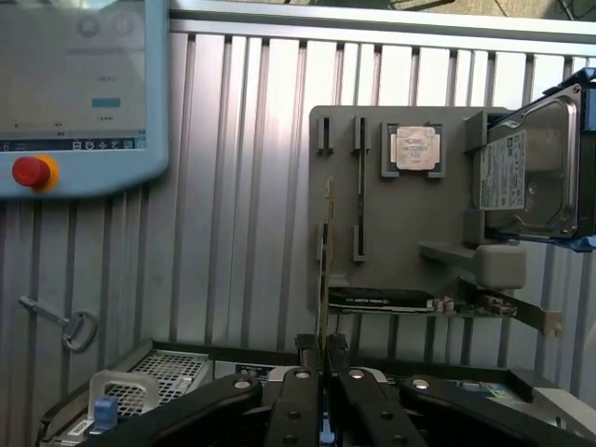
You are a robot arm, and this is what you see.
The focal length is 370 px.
Input: does the key near (70, 326) exceed 720 millimetres in distance from the camera
A: No B: Yes
Output: A
Input: Identify the one closer to the camera: point (234, 385) or point (416, 118).
A: point (416, 118) B: point (234, 385)
Output: B
Input: How far off is the teach pendant near (74, 84) from whoever took this picture?
A: 702 millimetres B: 1357 millimetres C: 2625 millimetres D: 363 millimetres
Output: D
Input: how far away is point (386, 272) from the camera in this shot
A: 3724 millimetres B: 815 millimetres C: 381 millimetres D: 1742 millimetres
Output: C
Input: Does point (162, 223) lie beyond 800 millimetres of the camera?
A: No B: Yes
Output: A
Input: How far do you reckon the teach pendant near (74, 84) is from the key near (70, 326)?
A: 701 millimetres B: 500 millimetres C: 254 millimetres D: 357 millimetres
Output: C
